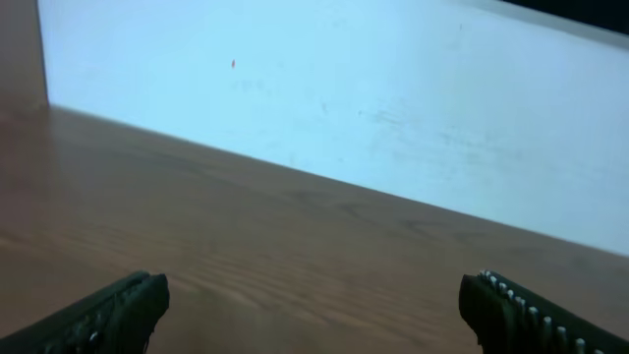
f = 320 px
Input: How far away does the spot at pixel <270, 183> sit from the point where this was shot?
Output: 566 millimeters
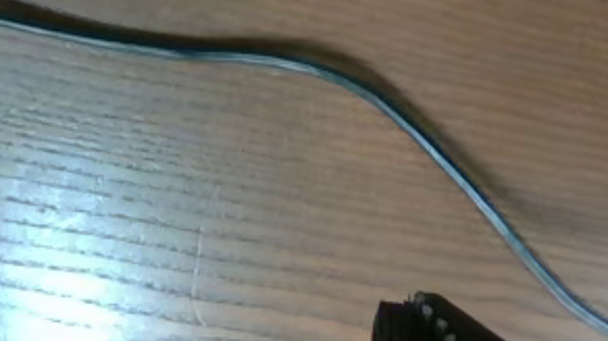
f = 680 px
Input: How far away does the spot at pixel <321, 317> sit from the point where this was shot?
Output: 257 millimeters
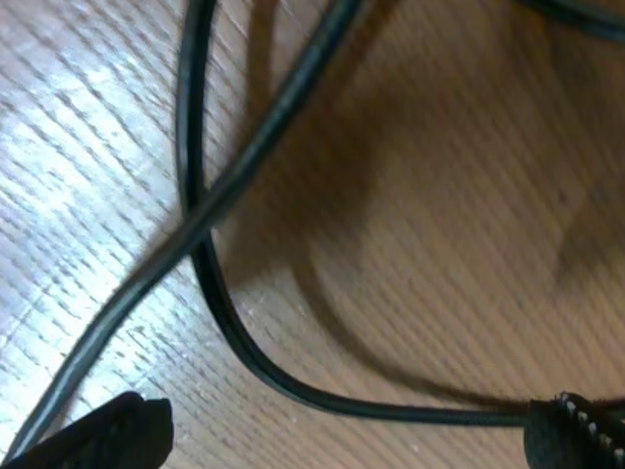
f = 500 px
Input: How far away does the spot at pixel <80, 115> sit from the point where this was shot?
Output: 101 millimeters
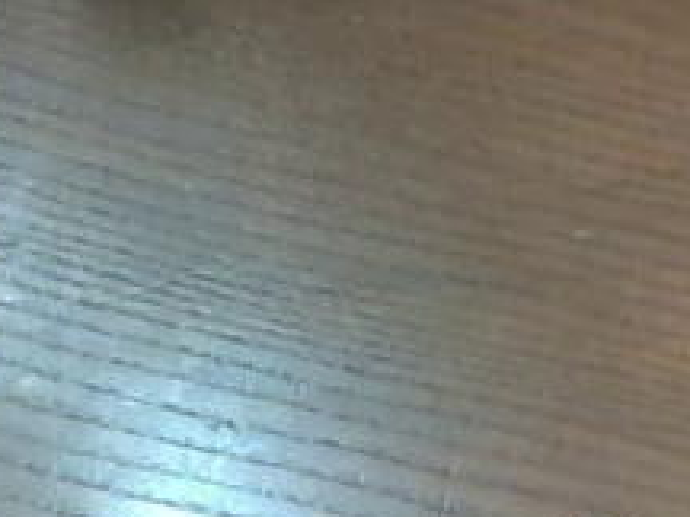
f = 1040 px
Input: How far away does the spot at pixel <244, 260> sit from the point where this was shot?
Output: 204 millimeters
